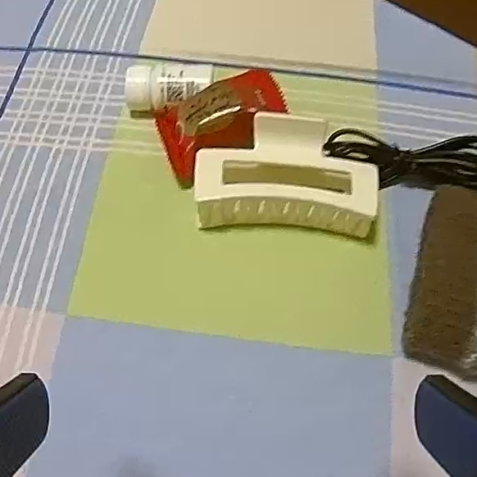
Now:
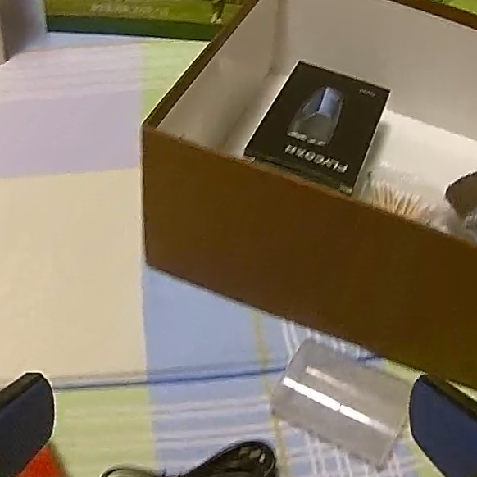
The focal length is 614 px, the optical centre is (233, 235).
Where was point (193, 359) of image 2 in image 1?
[419, 71]
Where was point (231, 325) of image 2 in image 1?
[453, 55]
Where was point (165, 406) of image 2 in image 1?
[392, 101]
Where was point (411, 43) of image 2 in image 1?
out of view
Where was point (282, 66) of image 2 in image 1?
out of view
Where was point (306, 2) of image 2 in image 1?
out of view
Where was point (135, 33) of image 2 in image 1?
out of view
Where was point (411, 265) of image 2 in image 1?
out of view
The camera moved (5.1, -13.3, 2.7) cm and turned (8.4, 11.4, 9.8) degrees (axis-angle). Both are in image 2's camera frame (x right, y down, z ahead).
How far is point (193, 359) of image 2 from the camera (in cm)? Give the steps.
Same point in image 1: (419, 71)
Lens distortion: too large to triangulate
Depth by eye ≈ 36.0 cm
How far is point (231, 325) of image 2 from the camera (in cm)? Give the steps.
Same point in image 1: (453, 55)
Lens distortion: too large to triangulate
Depth by eye ≈ 37.8 cm
